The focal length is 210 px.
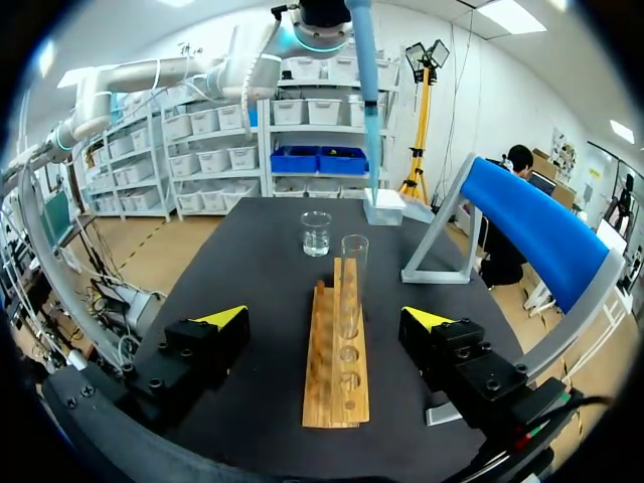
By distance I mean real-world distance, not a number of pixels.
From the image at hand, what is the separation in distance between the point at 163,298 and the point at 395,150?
2252mm

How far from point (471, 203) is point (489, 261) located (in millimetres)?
1330

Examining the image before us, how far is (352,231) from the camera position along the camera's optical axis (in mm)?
567

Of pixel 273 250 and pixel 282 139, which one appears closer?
pixel 273 250

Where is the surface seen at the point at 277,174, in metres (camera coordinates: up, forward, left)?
(0.551, 1.853, 0.447)

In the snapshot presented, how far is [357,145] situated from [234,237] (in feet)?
6.756

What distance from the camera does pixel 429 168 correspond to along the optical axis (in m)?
2.265

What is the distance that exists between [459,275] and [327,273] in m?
0.292

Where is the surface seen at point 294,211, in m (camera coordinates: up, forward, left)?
(0.072, 0.657, 0.100)

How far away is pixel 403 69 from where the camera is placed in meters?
1.350

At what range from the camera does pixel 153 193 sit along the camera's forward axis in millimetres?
2158

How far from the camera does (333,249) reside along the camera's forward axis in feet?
1.638

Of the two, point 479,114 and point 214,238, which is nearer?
point 214,238

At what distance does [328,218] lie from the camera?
0.462 metres

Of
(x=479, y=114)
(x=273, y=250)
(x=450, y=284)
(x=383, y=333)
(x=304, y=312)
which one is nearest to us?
(x=383, y=333)

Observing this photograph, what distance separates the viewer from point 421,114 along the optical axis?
57.75 inches

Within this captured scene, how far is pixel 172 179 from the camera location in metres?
1.846
